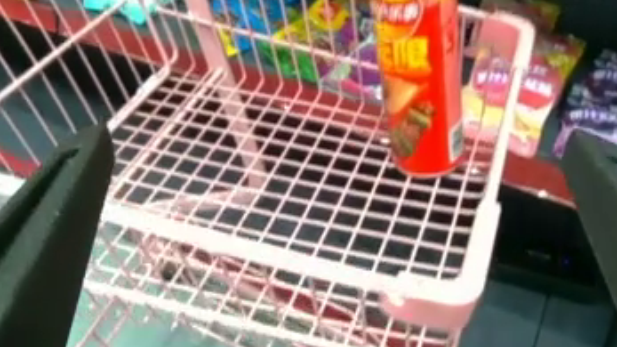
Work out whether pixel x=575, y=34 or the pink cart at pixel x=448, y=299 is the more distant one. pixel x=575, y=34
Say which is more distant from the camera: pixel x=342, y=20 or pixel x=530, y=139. pixel x=342, y=20
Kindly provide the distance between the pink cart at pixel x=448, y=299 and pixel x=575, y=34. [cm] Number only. 71.1
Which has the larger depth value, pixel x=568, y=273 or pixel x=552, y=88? pixel x=568, y=273
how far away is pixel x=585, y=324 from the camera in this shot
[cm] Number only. 96.7
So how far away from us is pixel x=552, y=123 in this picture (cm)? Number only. 70.8
